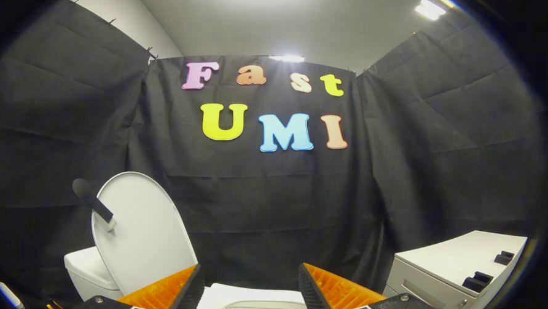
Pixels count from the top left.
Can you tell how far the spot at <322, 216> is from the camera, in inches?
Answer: 46.9 inches
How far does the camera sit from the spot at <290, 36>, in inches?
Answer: 92.5 inches
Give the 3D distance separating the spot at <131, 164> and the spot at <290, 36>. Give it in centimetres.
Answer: 261.0 centimetres
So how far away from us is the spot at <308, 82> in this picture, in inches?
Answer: 61.2 inches
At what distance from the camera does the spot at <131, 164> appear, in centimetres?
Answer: 99.2 centimetres
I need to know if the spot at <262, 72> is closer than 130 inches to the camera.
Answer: yes
